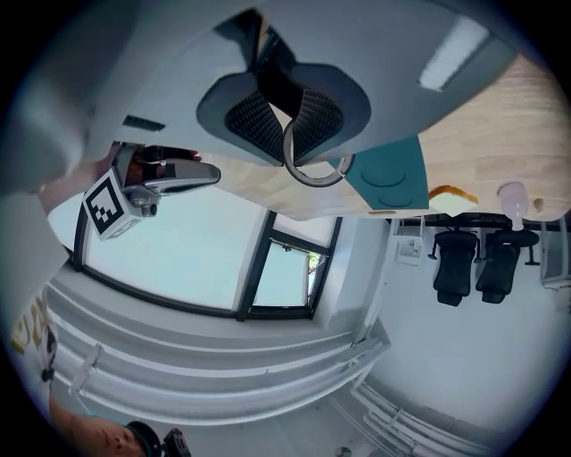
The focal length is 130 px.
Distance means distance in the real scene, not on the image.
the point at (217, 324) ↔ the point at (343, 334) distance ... 1682 mm
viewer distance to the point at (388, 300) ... 1685 mm
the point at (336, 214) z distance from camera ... 688 mm
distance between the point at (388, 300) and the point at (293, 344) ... 1645 mm
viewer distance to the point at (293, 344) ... 1142 mm
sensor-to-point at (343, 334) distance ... 1552 mm
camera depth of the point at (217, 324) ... 958 mm
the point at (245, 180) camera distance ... 580 mm
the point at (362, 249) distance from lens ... 1585 mm
